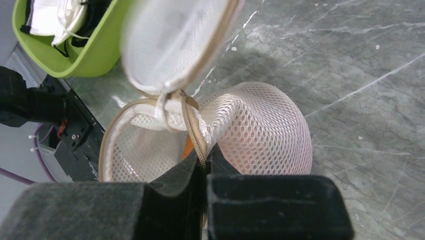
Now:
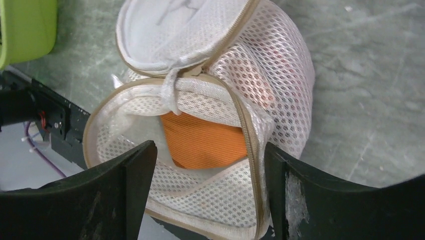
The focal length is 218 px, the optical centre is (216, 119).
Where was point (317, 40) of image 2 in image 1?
[332, 152]
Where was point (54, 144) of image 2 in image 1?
[59, 152]
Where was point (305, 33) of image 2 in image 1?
[324, 143]
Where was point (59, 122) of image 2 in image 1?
[77, 135]
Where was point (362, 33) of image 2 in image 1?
[367, 159]
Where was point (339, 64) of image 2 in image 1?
[345, 176]
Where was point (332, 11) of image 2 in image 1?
[348, 135]
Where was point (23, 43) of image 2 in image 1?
[89, 65]
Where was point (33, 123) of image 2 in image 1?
[51, 127]
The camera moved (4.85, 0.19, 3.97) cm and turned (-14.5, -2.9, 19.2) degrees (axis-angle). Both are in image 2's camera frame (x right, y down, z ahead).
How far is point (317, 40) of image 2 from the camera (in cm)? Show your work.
In image 1: (332, 152)
Lens distortion: small
Corrected for the turn = (332, 152) rotated by (14.5, 2.9, -19.2) degrees = (344, 54)
Disparity in x = 344 - 317 = 27 px
Pixels from centre = 344 - 216 = 128 px
Depth = (focal length × move right - pixels from centre × move ahead) / disparity = (218 × 4.85 - 128 × 3.97) / 27 = (1057.3 - 508.16) / 27 = 549.14 / 27 = 20.3 cm
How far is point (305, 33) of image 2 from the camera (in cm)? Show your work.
In image 1: (324, 143)
Lens distortion: small
Corrected for the turn = (324, 143) rotated by (14.5, 2.9, -19.2) degrees = (334, 47)
Disparity in x = 334 - 305 = 29 px
Pixels from centre = 334 - 216 = 118 px
Depth = (focal length × move right - pixels from centre × move ahead) / disparity = (218 × 4.85 - 118 × 3.97) / 29 = (1057.3 - 468.46) / 29 = 588.84 / 29 = 20.3 cm
